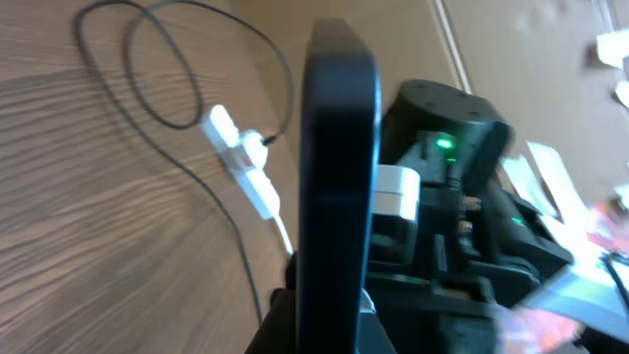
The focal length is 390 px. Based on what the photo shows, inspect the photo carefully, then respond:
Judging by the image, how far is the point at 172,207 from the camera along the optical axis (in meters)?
0.440

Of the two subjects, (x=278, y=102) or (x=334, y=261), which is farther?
(x=278, y=102)

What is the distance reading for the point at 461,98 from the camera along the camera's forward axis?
233 mm

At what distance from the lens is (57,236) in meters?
0.287

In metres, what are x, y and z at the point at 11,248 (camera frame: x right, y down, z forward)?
(-0.204, 0.048, 0.253)

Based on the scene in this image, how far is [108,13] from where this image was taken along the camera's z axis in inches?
17.51

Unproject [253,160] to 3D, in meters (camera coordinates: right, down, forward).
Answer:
(-0.093, -0.024, 0.582)

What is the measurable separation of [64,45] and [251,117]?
1.488ft

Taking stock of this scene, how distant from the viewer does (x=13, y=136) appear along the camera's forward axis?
0.921 feet

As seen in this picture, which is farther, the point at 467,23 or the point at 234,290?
the point at 467,23

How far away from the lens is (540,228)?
27.0 cm

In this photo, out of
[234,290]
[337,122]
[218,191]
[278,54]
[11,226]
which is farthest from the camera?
[278,54]

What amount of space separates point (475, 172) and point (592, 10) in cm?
83.7

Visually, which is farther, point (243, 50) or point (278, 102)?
point (278, 102)

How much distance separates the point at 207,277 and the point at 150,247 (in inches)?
3.85

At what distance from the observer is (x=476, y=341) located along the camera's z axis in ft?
0.529

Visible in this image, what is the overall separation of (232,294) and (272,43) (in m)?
0.663

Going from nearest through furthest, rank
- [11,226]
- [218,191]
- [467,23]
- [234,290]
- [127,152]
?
[11,226] < [127,152] < [234,290] < [218,191] < [467,23]

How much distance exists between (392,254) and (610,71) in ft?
3.084

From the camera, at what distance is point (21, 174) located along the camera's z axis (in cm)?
27.7

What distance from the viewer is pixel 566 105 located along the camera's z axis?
2.850ft

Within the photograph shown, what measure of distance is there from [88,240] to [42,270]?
48 millimetres

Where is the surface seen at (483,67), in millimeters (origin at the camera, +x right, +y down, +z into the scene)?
(386, -251, 881)
